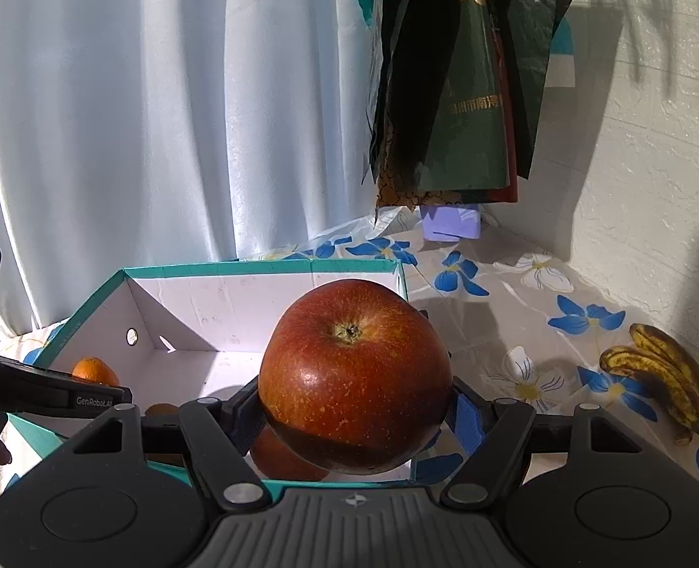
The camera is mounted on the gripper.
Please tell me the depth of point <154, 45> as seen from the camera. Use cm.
Estimated at 37.3 centimetres.
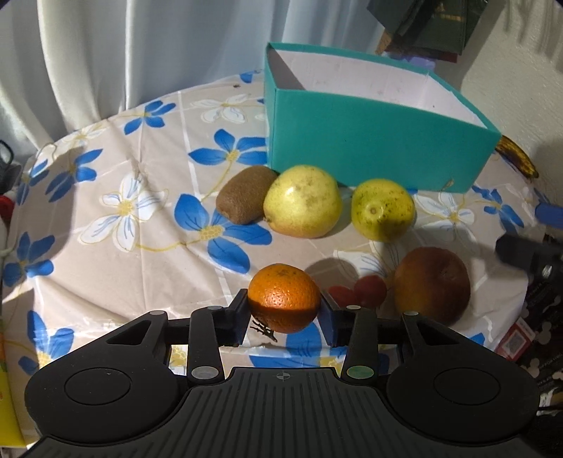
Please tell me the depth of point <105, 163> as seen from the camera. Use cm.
Estimated at 29.2 centimetres.
